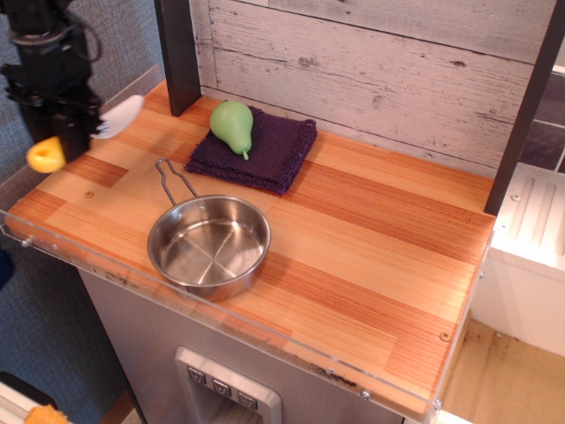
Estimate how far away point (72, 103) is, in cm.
43.1
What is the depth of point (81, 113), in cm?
43.5
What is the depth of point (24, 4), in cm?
37.7
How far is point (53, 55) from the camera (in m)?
0.405
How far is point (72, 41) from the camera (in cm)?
41.8
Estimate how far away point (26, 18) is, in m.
0.383
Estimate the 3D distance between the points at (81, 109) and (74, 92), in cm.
1.6
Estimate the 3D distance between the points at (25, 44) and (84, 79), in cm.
5.8
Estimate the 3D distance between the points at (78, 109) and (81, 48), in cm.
4.9
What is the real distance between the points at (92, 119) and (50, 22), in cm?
7.7
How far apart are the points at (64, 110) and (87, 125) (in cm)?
2.1
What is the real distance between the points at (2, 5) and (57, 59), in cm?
5.0
